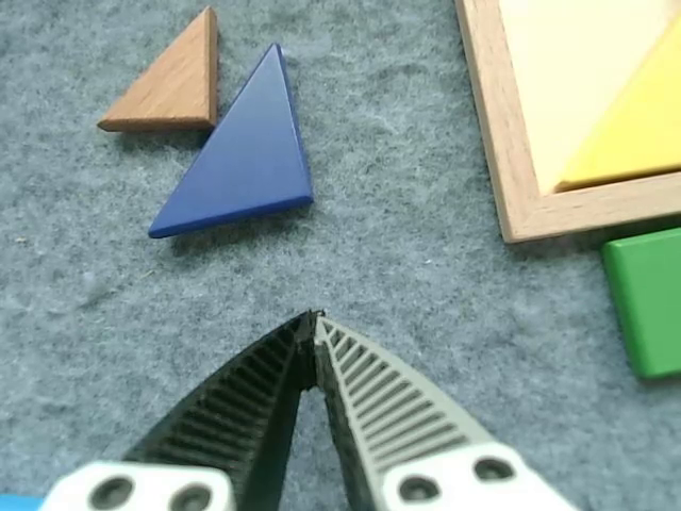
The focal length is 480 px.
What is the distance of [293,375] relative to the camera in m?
0.110

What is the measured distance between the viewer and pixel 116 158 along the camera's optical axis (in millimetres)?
148

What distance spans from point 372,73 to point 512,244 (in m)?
0.063

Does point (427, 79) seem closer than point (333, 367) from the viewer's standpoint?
No

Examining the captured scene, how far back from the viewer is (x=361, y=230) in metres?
0.138

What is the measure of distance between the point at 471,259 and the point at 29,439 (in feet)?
0.463

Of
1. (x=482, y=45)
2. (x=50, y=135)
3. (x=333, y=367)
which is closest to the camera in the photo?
(x=333, y=367)

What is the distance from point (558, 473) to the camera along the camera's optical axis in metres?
0.127

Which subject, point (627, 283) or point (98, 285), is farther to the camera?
point (98, 285)

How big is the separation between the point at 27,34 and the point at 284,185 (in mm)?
103

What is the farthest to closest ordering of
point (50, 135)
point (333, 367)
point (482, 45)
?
point (50, 135) > point (482, 45) > point (333, 367)

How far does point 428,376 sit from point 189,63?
0.364 feet

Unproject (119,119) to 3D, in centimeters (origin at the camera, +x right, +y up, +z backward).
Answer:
(-6.3, 3.9, -13.8)

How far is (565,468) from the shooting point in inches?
4.98

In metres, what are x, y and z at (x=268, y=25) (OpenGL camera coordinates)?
(-0.022, 0.070, -0.146)

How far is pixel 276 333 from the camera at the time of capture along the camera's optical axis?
0.116 metres

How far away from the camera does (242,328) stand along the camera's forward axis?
0.140m

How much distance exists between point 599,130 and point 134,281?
0.136m

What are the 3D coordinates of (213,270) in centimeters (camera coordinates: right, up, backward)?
(-3.8, -0.4, -14.2)

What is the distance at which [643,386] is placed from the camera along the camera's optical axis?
12.6 centimetres

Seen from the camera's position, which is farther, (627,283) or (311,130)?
(311,130)

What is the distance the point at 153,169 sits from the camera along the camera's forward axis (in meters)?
0.146

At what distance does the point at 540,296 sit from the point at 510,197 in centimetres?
2.8
